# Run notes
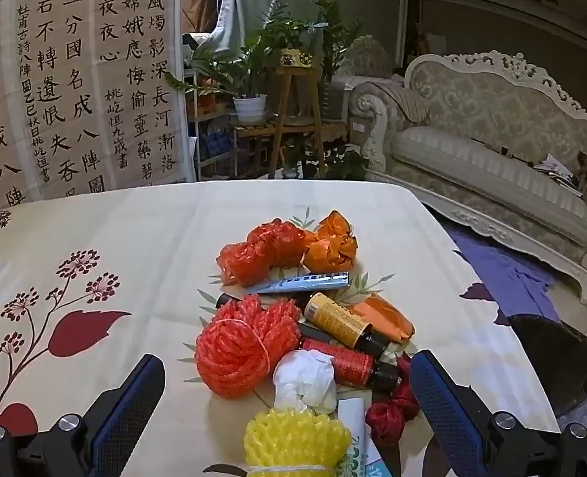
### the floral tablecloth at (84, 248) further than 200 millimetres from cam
Yep

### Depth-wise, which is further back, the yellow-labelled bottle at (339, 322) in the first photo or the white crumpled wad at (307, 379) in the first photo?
yellow-labelled bottle

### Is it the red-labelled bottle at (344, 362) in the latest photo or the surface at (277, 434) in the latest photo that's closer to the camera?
surface at (277, 434) in the latest photo

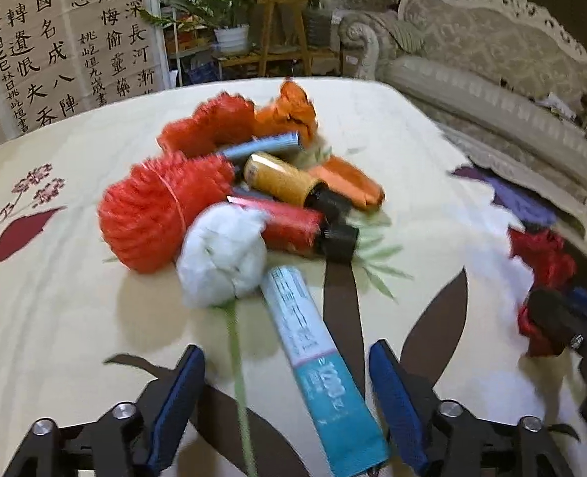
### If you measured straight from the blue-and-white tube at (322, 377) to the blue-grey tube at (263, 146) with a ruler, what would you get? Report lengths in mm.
153

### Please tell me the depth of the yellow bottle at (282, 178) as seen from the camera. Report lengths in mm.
179

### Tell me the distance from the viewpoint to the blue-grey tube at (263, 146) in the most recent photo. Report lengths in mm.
202

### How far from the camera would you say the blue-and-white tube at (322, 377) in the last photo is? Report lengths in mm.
108

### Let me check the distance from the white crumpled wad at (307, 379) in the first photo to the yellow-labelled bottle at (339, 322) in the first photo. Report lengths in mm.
66

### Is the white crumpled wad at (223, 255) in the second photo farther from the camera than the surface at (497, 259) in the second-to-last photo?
Nope

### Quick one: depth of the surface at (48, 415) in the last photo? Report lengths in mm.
90

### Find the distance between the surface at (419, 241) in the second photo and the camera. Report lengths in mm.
172

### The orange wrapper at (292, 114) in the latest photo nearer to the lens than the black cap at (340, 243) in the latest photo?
Nope

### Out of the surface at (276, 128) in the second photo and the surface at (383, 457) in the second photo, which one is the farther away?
surface at (276, 128) in the second photo

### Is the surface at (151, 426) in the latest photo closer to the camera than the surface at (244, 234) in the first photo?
Yep

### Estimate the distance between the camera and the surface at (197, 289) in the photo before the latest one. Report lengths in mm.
264

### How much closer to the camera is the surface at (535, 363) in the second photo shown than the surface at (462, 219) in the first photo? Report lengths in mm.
1393

